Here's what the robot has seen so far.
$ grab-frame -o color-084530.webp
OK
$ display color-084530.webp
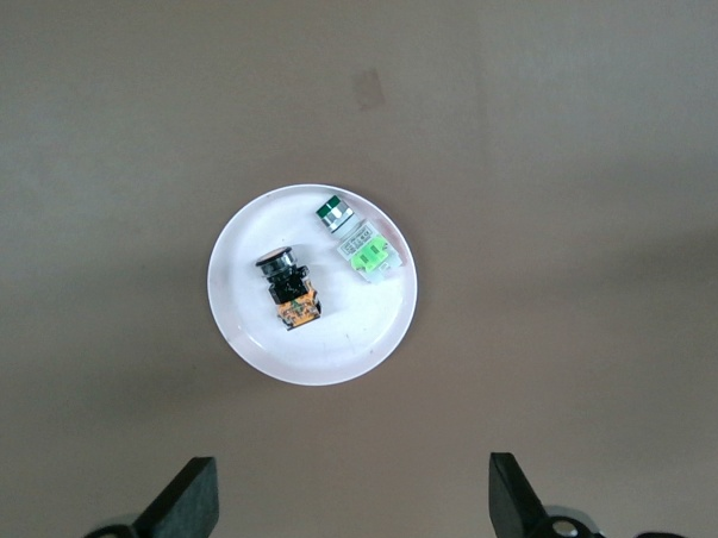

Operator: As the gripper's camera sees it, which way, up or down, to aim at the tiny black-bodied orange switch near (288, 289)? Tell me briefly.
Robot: The answer is up.
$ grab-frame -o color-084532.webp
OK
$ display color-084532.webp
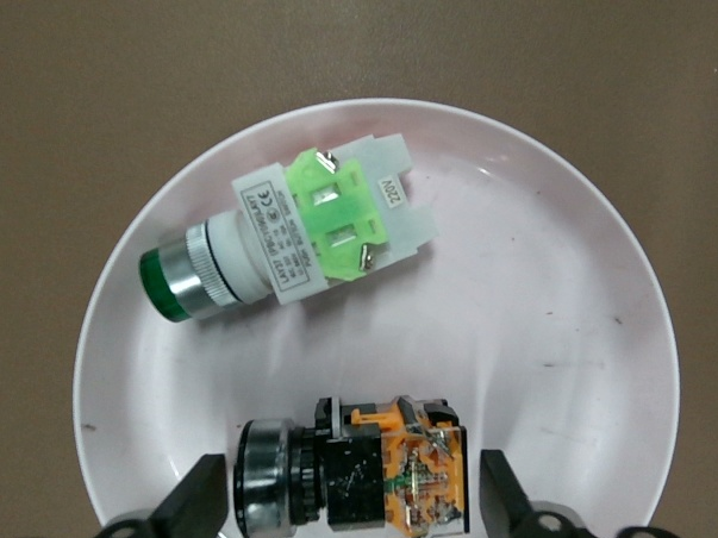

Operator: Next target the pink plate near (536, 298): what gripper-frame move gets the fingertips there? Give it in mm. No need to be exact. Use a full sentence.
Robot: The move is 62 mm right, 60 mm up and 3 mm back.
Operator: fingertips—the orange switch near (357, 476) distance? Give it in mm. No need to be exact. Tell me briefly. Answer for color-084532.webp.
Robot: 36 mm from the fingertips.
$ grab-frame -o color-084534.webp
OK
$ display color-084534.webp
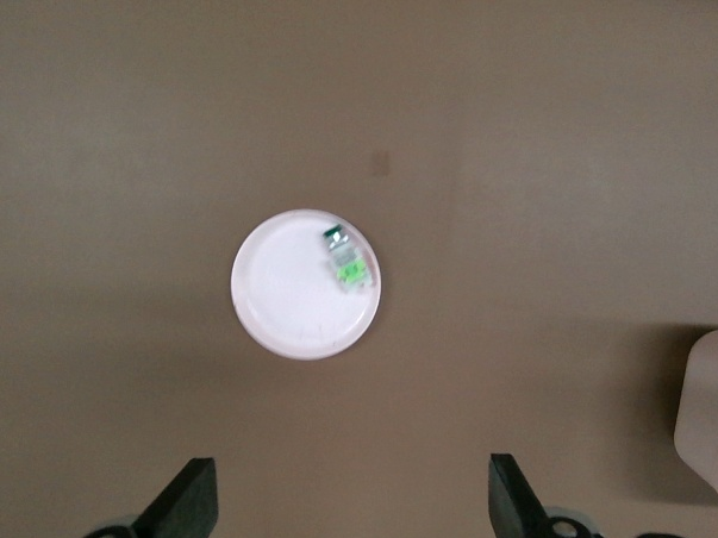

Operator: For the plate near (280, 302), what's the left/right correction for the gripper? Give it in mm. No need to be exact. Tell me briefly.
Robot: Roughly 124 mm left.
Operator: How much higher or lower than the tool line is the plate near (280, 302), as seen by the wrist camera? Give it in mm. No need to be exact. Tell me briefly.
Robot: A correction of 9 mm up.
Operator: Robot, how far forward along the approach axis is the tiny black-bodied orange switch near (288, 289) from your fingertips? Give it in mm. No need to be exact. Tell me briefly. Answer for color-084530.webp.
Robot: I'd say 236 mm.
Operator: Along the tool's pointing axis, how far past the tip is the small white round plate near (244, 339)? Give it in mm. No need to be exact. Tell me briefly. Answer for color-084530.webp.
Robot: I'd say 266 mm.
